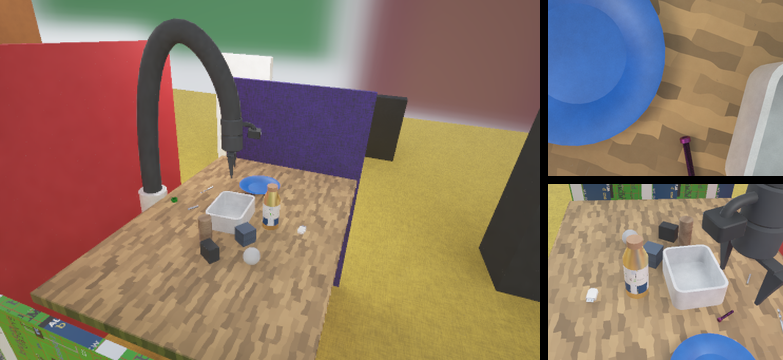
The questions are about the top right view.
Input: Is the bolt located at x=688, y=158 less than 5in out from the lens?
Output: No
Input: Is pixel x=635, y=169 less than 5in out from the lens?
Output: No
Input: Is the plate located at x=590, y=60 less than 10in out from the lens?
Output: Yes
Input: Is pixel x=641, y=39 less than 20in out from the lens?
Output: Yes
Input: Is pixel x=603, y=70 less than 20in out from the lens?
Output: Yes
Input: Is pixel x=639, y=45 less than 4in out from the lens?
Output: No
